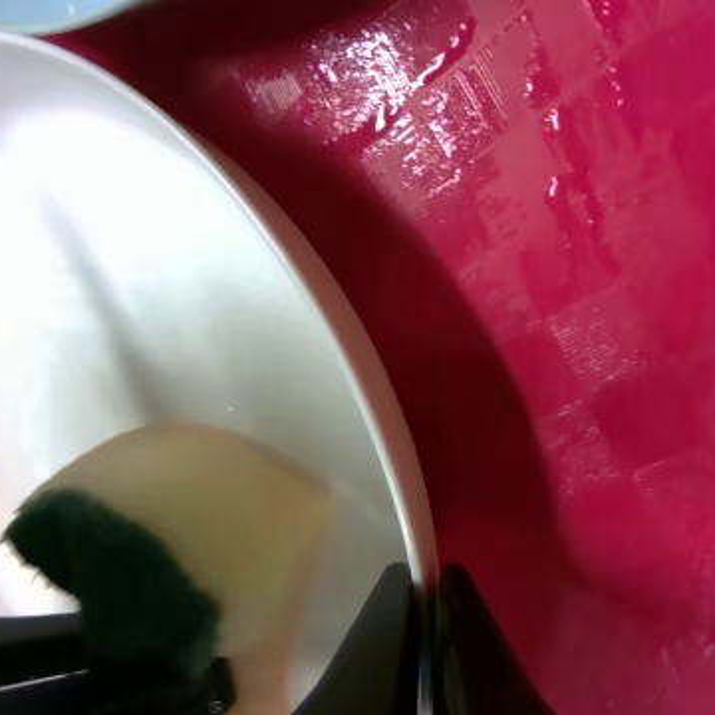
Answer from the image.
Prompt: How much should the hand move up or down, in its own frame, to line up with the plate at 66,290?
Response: 3.0 cm up

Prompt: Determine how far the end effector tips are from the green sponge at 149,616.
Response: about 4.1 cm

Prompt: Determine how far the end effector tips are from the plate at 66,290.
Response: about 9.2 cm

